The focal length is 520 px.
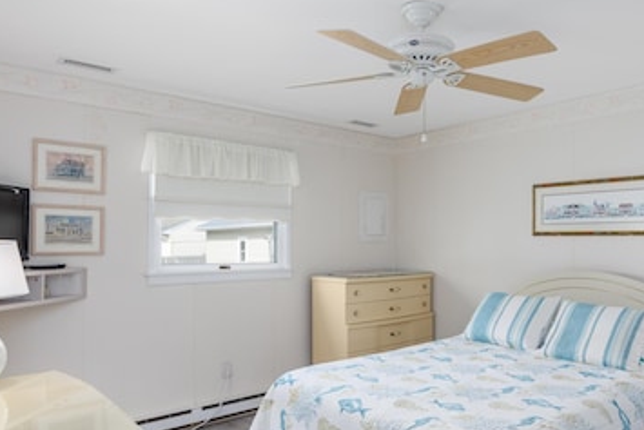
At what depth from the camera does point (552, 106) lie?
3935 mm

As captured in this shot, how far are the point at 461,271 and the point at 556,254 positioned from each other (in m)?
1.00

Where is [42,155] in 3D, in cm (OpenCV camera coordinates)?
(-173, -37, 376)

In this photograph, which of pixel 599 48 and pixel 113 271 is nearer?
pixel 599 48

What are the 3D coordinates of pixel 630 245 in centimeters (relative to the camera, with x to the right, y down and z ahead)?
(219, 21, 340)

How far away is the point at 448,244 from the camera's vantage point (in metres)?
4.82

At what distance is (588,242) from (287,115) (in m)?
2.68

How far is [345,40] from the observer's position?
210 cm

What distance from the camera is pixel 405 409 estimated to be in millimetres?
2318

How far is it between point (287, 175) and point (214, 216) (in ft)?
2.36

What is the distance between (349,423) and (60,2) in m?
2.32

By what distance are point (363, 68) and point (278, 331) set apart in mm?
2424

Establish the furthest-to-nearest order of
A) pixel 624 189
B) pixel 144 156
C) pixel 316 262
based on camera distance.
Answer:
pixel 316 262 > pixel 144 156 > pixel 624 189

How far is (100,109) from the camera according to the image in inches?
157

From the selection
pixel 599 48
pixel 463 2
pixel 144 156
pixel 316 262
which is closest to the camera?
pixel 463 2

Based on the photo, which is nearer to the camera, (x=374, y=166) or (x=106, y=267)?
(x=106, y=267)

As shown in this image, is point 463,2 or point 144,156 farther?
point 144,156

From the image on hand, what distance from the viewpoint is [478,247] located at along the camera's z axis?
453 centimetres

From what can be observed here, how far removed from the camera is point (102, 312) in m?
3.89

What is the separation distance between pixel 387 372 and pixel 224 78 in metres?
2.21

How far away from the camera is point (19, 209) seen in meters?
3.54

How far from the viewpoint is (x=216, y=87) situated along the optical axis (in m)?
3.97

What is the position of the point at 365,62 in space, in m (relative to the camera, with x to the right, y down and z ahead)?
(0.28, -0.90, 3.18)
